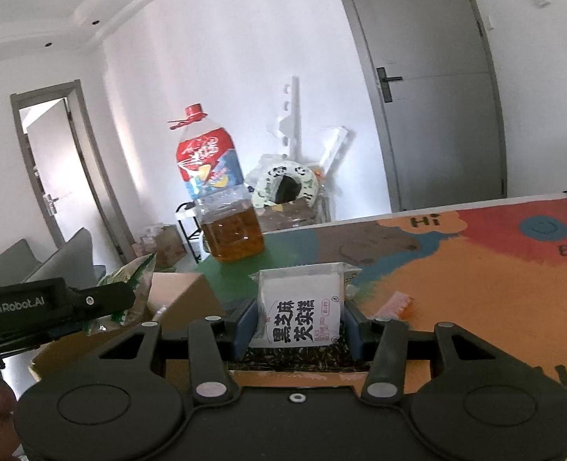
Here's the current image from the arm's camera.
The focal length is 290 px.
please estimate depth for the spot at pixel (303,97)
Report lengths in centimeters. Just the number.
176.1
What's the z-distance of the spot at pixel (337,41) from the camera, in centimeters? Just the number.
152.9
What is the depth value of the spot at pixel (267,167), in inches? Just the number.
67.0
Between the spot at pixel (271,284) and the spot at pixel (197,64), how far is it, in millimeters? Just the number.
2220
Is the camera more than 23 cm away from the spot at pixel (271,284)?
no
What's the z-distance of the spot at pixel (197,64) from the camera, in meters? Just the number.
1.853
